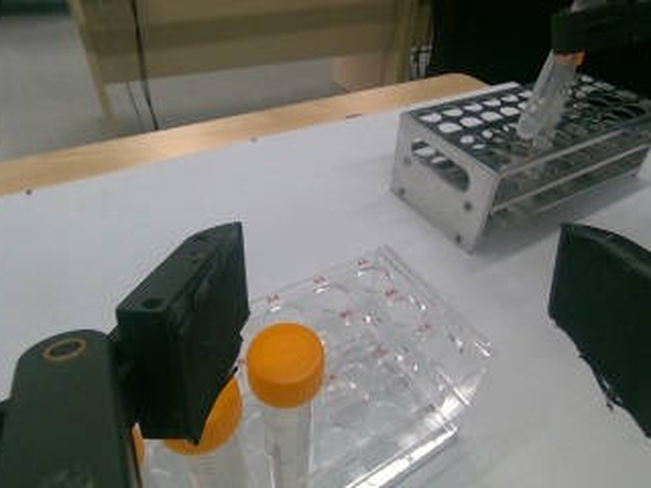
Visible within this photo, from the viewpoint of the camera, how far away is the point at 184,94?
2182 millimetres

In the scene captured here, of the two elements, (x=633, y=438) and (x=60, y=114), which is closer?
(x=633, y=438)

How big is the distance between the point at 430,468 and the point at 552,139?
0.835ft

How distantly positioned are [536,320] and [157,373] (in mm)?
273

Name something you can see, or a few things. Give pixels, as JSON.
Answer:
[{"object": "clear plastic rack", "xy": [401, 344]}]

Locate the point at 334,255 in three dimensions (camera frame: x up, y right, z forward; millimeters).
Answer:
(-8, 7, 328)

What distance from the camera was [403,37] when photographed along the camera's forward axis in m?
1.692

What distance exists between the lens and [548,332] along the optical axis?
0.906 feet

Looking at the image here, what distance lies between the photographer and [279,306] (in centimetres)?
19.8

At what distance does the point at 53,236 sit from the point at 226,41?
1343mm

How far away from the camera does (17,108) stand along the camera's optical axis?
2.081 meters

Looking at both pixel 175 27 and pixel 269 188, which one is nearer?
pixel 269 188

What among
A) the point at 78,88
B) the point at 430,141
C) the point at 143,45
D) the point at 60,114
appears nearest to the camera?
the point at 430,141

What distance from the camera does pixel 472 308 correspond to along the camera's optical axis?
29.1 cm

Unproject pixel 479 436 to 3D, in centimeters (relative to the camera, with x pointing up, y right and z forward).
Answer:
(-10.0, 8.0, 22.4)

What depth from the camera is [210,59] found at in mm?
1506

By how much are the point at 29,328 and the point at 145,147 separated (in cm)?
25.5

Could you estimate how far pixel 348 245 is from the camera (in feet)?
1.107
